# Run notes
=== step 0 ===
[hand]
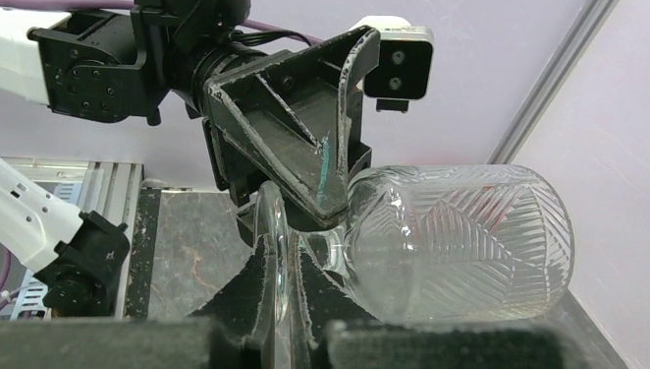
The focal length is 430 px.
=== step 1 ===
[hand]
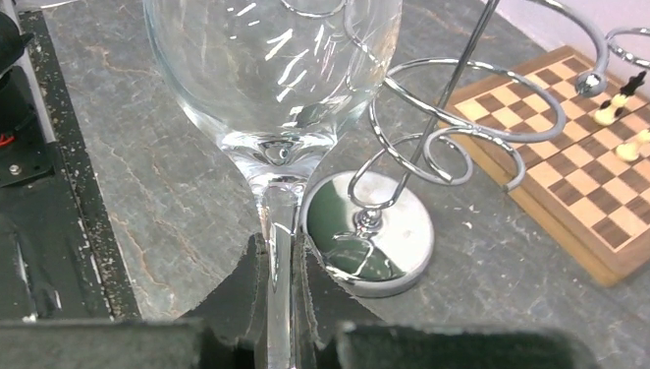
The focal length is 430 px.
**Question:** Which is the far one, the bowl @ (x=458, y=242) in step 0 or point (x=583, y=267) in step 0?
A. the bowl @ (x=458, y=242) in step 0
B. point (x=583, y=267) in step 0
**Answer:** B.

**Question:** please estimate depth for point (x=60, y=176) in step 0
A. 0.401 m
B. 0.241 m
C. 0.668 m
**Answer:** C.

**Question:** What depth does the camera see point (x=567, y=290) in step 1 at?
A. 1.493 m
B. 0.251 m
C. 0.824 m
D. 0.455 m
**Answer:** D.

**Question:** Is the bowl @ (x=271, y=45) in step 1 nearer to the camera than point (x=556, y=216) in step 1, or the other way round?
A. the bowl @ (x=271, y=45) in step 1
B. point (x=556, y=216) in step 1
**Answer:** A.

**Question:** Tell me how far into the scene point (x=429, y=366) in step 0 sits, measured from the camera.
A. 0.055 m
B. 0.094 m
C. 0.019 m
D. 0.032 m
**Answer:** D.

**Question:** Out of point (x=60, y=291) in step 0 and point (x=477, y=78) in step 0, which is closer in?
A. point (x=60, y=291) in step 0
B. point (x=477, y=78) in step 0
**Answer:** A.

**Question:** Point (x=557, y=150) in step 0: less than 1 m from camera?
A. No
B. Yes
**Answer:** B.

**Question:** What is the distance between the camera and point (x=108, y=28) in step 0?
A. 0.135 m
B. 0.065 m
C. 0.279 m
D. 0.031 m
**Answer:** C.

